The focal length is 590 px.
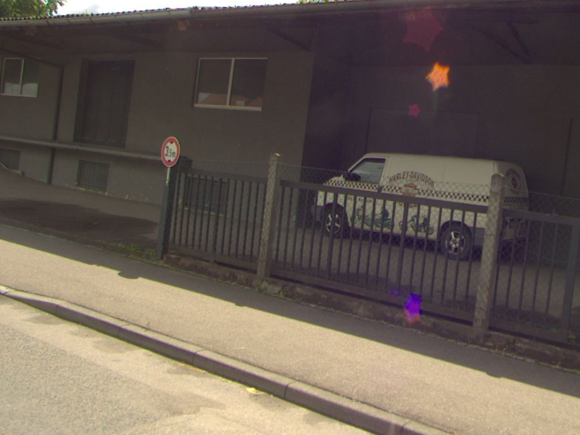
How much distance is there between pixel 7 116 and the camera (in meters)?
22.9

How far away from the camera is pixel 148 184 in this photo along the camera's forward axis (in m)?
17.6

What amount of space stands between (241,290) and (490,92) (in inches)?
303

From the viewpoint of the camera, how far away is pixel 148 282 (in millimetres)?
7869

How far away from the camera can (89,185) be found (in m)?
19.8

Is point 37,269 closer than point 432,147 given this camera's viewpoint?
Yes

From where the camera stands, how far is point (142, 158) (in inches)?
667

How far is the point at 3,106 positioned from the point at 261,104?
12261mm

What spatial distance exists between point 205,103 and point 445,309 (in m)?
11.8

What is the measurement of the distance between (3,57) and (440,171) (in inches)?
715

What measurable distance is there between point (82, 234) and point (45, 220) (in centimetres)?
187

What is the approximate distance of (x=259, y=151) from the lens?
1489 centimetres

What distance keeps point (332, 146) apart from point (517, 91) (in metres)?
4.71

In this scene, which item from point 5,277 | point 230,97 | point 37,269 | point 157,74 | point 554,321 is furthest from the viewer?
point 157,74

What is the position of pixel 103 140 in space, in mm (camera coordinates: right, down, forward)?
(-5569, -2272, 19609)

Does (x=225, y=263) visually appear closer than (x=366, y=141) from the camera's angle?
Yes

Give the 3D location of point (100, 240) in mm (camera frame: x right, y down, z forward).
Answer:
(-3165, 362, 10977)

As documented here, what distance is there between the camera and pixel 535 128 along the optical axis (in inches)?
463

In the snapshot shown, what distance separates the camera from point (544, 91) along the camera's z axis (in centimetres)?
1164

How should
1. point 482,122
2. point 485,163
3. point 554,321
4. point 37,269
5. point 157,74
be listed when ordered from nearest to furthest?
point 554,321 < point 37,269 < point 485,163 < point 482,122 < point 157,74

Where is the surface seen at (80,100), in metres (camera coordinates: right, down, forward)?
(-6.41, -3.54, 20.16)

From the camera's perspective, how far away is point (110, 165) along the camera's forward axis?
18.8m
